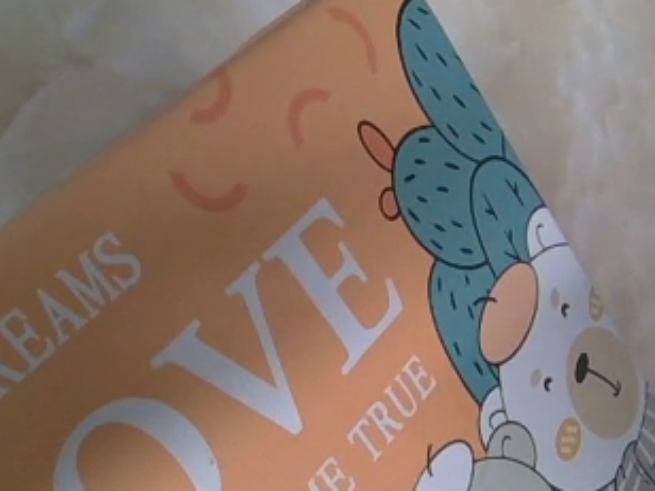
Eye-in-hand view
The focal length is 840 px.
Question: What's the z-distance of pixel (462, 438) from the camera?
Answer: about 14.6 centimeters

Question: Pixel (237, 472) — depth?
Answer: about 11.9 centimeters

Question: Could you estimate how far pixel (366, 400) is from the camera?
Answer: about 13.4 centimeters

Question: Give me the range from the camera to pixel (577, 213).
Answer: about 29.2 centimeters

Question: Not the pixel distance, the real one: how far is pixel (275, 453) from pixel (577, 213)?
Answer: about 19.9 centimeters

Question: How far does the camera sit from pixel (220, 160)?
Answer: about 12.5 centimeters

Question: If I'm looking through this camera, how far away is pixel (275, 453)?
Answer: about 12.3 centimeters

Question: What's the camera's distance to pixel (109, 192)?
Answer: about 11.5 centimeters

